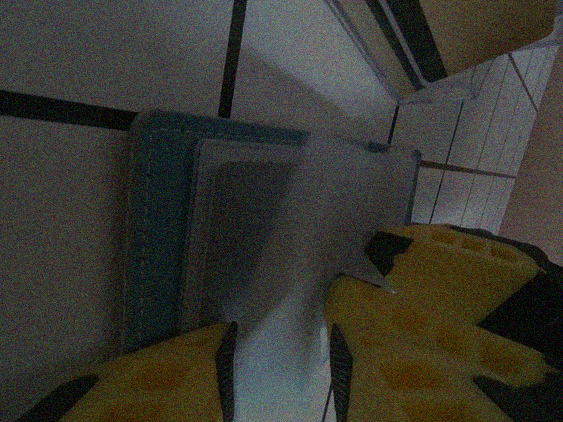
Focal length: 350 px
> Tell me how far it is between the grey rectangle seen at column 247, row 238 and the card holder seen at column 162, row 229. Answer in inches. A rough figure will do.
Approx. 1 inch.
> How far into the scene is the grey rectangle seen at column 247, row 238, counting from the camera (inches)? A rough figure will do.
Approx. 4 inches.
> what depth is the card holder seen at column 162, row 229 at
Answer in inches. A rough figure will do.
Approx. 3 inches.
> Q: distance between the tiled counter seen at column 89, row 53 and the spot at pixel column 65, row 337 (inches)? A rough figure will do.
Approx. 2 inches.
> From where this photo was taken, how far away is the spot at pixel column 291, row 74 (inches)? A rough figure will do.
Approx. 4 inches.
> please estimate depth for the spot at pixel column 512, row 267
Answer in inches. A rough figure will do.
Approx. 5 inches.
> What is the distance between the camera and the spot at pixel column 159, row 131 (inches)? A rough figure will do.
Approx. 3 inches.
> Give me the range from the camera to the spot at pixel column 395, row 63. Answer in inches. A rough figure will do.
Approx. 5 inches.
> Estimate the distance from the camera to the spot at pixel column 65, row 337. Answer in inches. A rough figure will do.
Approx. 3 inches.
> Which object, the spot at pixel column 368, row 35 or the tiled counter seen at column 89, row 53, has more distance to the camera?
The spot at pixel column 368, row 35.
